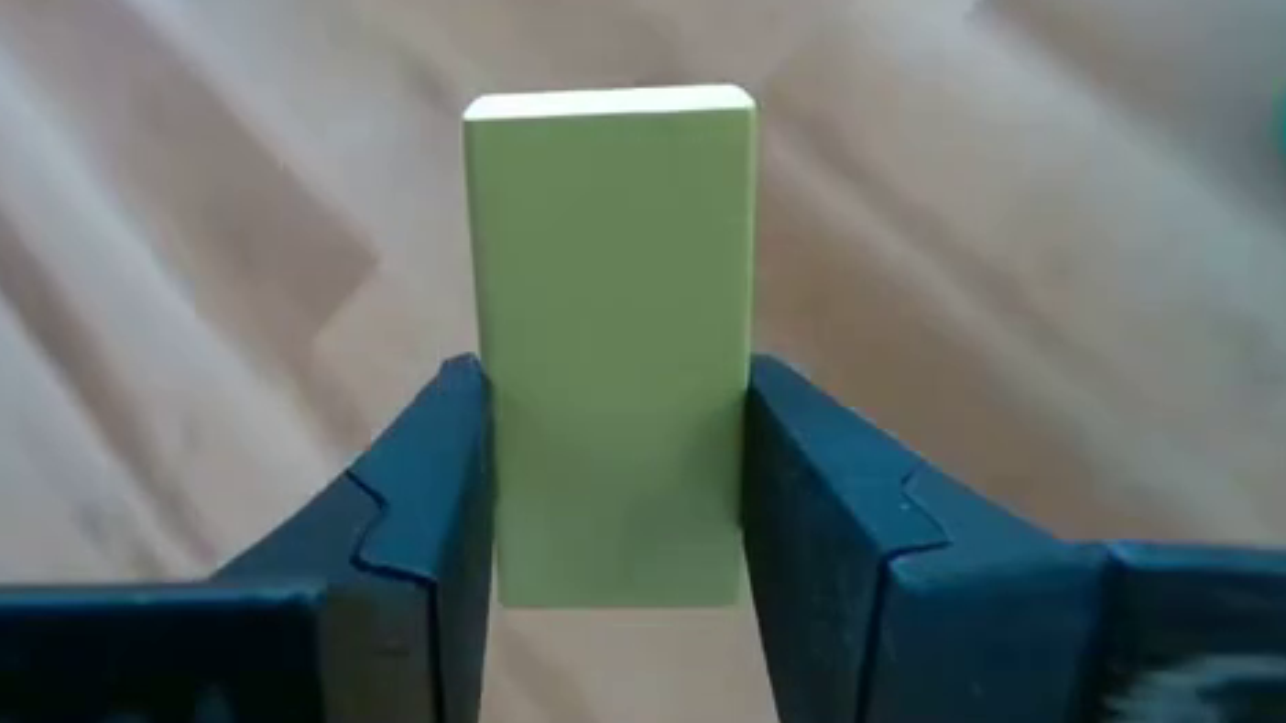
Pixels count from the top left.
<question>Determine whether the yellow-green bar-shaped block is narrower than 5.1 cm. True or false?</question>
<answer>True</answer>
